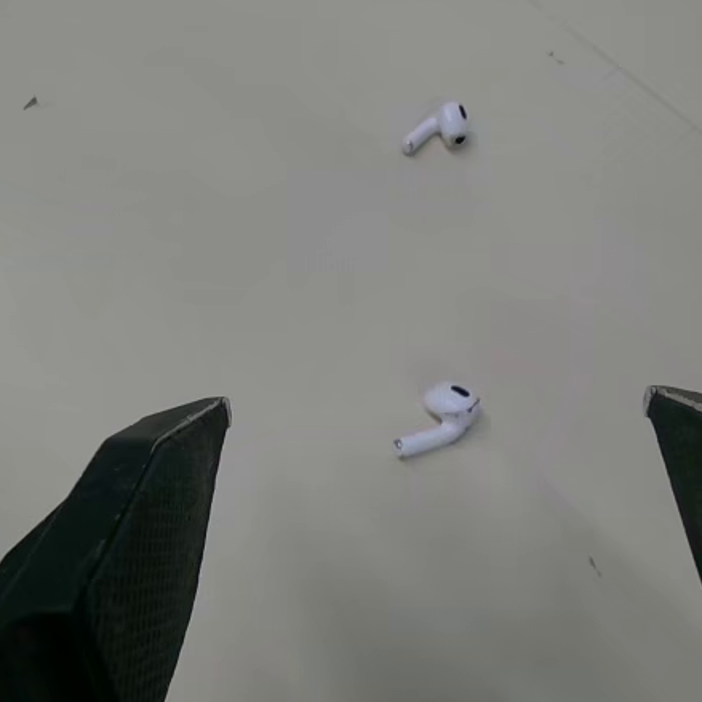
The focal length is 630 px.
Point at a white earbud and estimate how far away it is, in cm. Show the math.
Location: (450, 403)
Edge pixels: (420, 453), (463, 388)
Apparent size = √((463 - 420)² + (453 - 388)²) = 78 px
Actual size ≈ 2.5 cm
Distance from the camera = focal length × actual size / apparent size = 630 × 2.5 / 78 = 20.2 cm
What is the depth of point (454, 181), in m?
0.242
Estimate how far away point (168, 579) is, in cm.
7.5
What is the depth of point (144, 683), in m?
0.068
